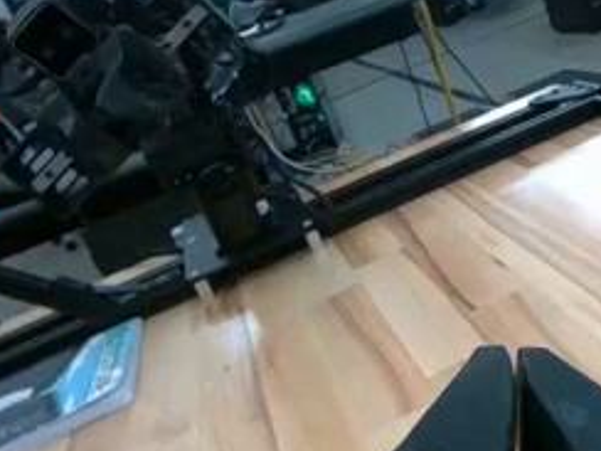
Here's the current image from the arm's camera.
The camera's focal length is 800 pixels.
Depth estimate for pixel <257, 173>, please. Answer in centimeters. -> 74.7 cm.
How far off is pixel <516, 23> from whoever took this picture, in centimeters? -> 562.4 cm.
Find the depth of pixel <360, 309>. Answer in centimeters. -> 58.5 cm.
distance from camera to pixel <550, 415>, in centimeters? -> 8.0 cm.
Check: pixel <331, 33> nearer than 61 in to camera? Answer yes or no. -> Yes.
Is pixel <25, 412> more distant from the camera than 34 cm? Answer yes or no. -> Yes.
